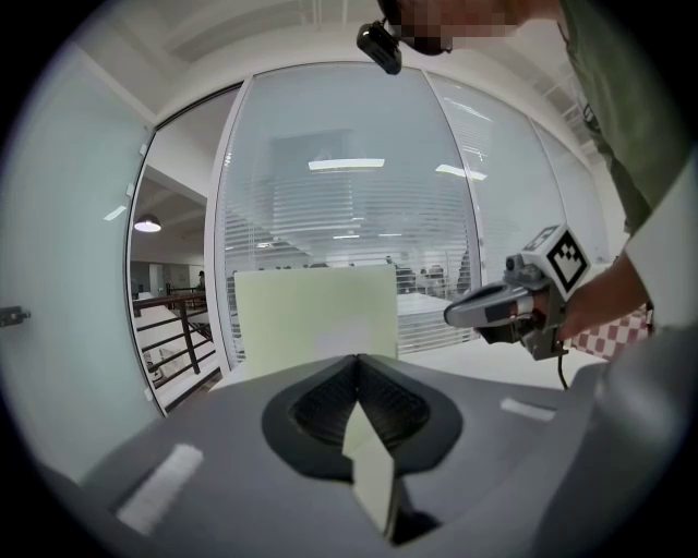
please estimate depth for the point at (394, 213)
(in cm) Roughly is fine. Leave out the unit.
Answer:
55
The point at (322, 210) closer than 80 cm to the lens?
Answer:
Yes.
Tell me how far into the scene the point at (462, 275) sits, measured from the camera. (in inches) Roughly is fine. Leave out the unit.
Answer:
22
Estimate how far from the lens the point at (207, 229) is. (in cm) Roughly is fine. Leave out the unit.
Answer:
51
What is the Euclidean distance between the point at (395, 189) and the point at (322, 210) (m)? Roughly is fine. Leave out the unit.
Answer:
0.28
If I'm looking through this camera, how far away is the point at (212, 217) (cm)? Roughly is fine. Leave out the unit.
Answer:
52
